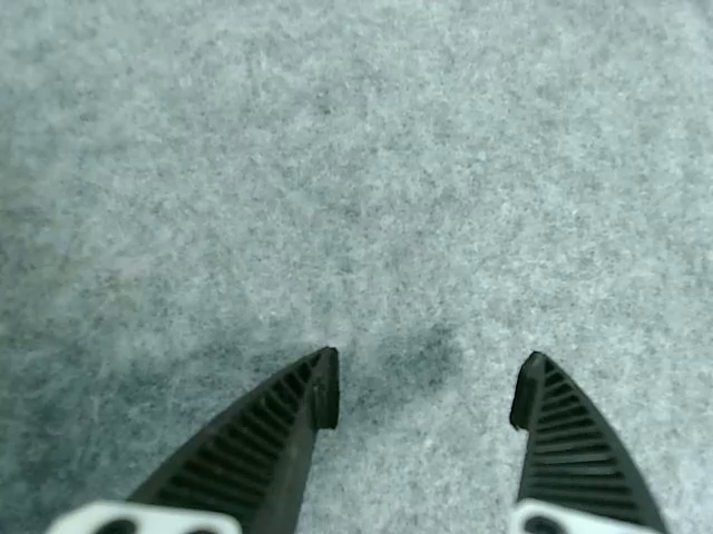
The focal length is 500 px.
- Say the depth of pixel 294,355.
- Approximately 5.4 in
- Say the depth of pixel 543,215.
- Approximately 6.4 in
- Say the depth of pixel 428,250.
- Approximately 6.0 in
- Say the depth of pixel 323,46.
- Approximately 6.4 in
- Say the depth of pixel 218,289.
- Approximately 5.4 in
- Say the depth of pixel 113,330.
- Approximately 5.2 in
